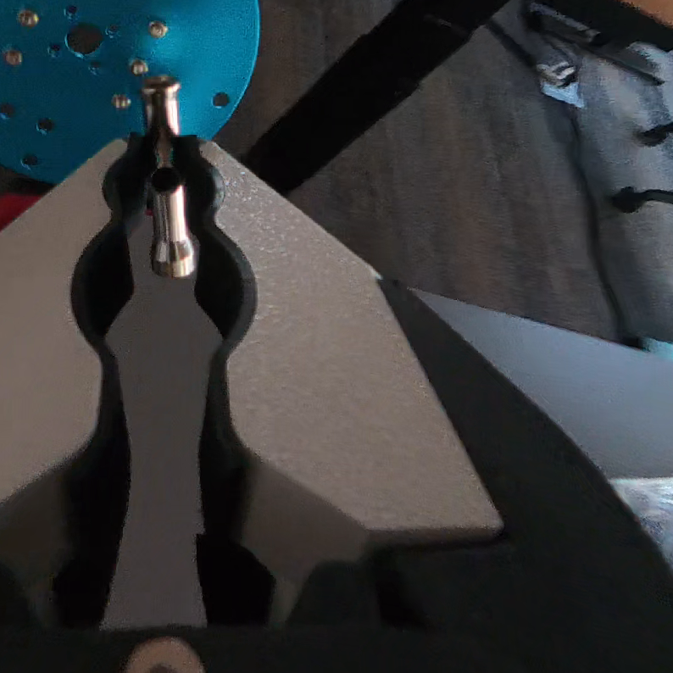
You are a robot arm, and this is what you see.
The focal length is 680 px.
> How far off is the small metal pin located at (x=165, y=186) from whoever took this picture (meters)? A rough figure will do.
Approximately 0.13 meters.
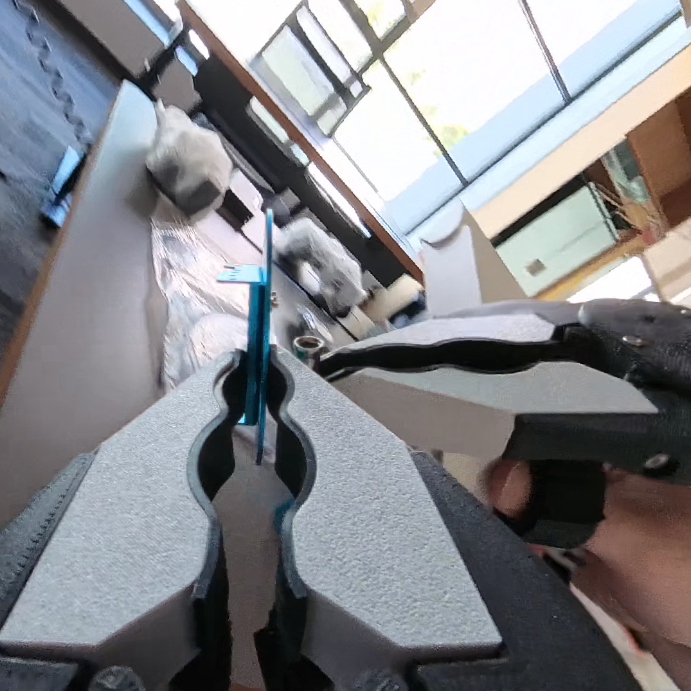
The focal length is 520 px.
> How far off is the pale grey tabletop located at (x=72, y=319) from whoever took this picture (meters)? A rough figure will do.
Approximately 0.31 meters.
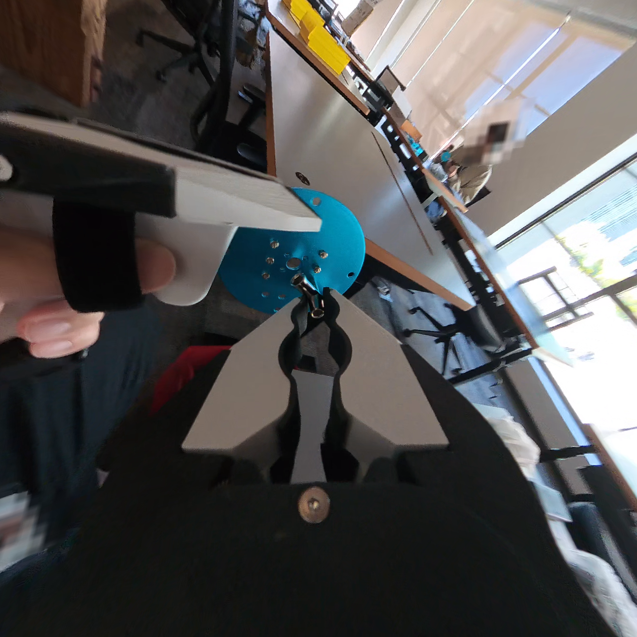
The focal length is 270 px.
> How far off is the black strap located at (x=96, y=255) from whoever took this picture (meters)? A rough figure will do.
Approximately 0.08 meters.
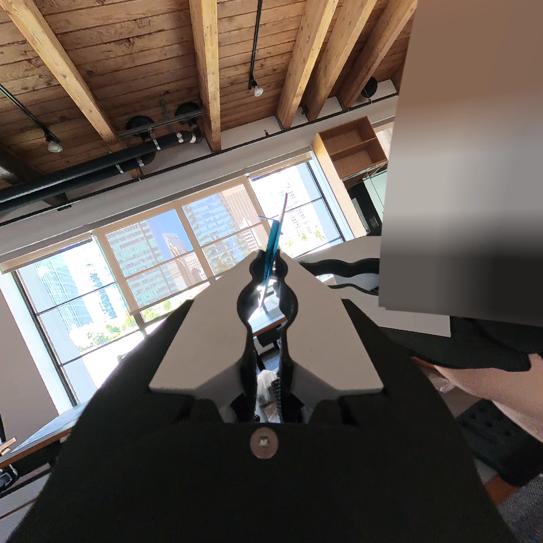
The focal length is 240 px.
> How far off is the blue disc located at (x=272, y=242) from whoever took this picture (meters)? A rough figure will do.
Approximately 0.13 meters.
